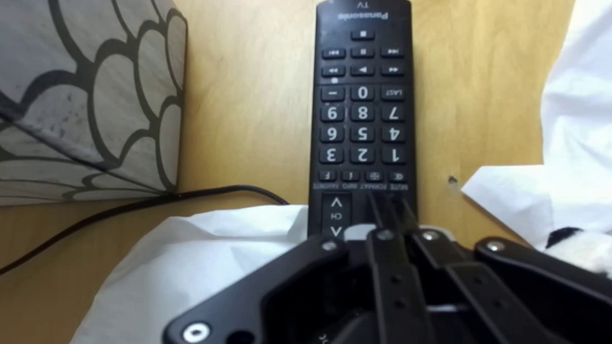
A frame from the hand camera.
what depth is the buttons at (363, 134) at
Give it in inches. Reply in plain English. About 7.4 inches.
Work out how far the black remote at (363, 79) is from the camera's viewpoint. Give it in inches. Reply in plain English. I'd say 7.8 inches.
depth of the point at (186, 162)
Give it in inches. Reply in plain English. Estimated at 8.8 inches.
How far does the camera sit from the point at (248, 50)? Give it in inches. Reply in plain English. I'd estimate 9.4 inches.
If I'm looking through this camera, how far away is the point at (67, 216)? Give it in inches. Reply in plain English. It's roughly 8.7 inches from the lens.
Next: the point at (181, 92) or the point at (513, 173), which is closer to the camera? Reply in plain English. The point at (513, 173), I think.
